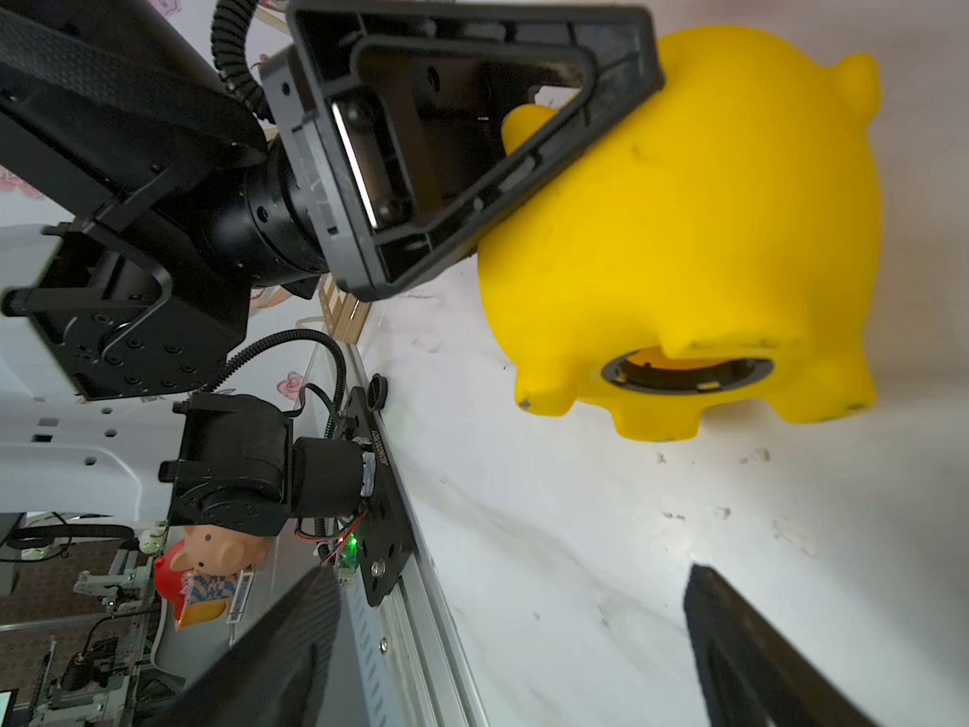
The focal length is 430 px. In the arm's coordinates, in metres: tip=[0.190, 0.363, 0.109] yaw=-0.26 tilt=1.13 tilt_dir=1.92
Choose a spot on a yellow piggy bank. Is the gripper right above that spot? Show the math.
Yellow piggy bank: pixel (704, 216)
Where the gripper would land: (718, 574)
Gap right in the image ≈ 0.053 m (measured parallel to the ground, though from here the point appears left of the landing spot)
Gap up in the image ≈ 0.067 m
Image right, in the arm's axes = (cos(yaw), sin(yaw)) = (cos(-0.26), sin(-0.26)) = (0.966, -0.257)
Image up, in the arm's axes = (-sin(yaw), cos(yaw)) = (0.257, 0.966)
Move = gap right * image right + gap up * image up = 0.053 * (0.966, -0.257) + 0.067 * (0.257, 0.966) = (0.068, 0.051) m
Goal = tip + move = (0.190, 0.363) + (0.068, 0.051) = (0.258, 0.414) m
Distance to move = sqrt(0.068^2 + 0.051^2) = 0.085 m
Lined up (within 0.02 m)? 0.085 >= 0.02, so no
